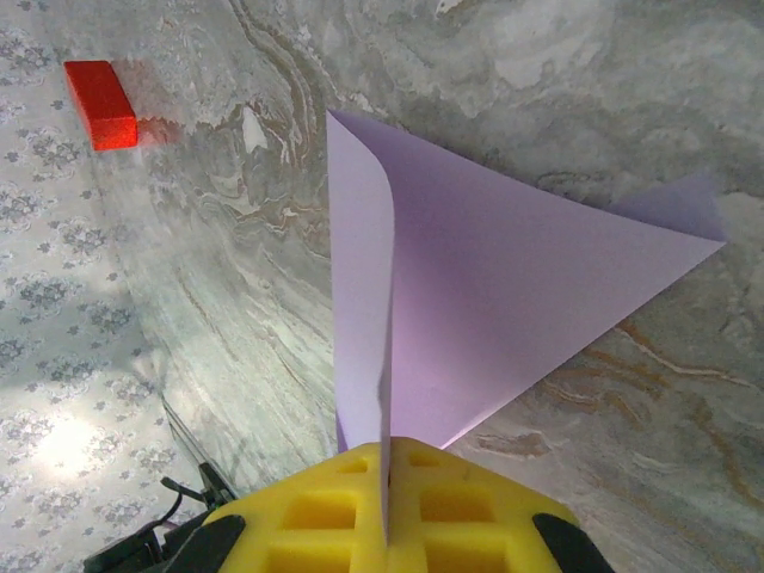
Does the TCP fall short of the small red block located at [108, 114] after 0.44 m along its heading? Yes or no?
No
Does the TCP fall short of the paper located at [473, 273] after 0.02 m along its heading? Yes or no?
Yes
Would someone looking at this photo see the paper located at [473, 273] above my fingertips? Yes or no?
Yes
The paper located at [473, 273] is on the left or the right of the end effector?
Right
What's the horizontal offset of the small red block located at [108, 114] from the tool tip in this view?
0.193 m left
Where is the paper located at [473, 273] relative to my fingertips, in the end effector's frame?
0.020 m right, 0.028 m up and 0.030 m forward
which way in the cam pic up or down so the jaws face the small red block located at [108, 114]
Up
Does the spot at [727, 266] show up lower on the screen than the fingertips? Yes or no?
No
